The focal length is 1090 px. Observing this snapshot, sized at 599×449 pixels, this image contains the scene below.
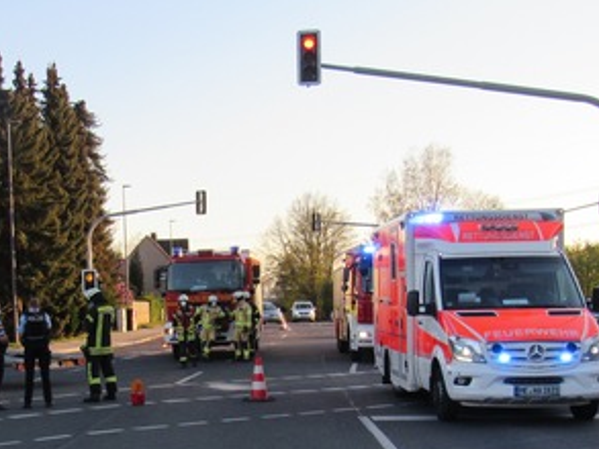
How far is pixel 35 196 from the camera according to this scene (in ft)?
171

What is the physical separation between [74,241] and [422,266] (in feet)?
142

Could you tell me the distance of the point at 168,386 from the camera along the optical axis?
71.9 ft

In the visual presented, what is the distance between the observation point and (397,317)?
17663 mm

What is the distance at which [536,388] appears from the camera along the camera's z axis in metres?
14.0

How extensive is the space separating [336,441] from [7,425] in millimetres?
5181

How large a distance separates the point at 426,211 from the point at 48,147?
44.6 metres

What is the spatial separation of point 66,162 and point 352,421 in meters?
49.1

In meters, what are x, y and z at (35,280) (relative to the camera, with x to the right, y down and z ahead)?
(-12.78, 2.68, 51.74)

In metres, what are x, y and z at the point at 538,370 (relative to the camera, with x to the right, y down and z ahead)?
(2.98, 1.86, 14.01)

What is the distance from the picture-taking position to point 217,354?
3278cm

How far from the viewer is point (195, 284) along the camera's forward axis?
30575mm

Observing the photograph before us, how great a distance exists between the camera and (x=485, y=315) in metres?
14.5

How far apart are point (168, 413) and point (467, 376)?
472 centimetres

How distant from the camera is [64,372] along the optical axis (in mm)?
29218

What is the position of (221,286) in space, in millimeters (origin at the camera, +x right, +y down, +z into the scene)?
(-2195, 1759, 30600)

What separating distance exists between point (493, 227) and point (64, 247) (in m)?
40.7

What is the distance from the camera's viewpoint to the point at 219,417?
15.7 metres
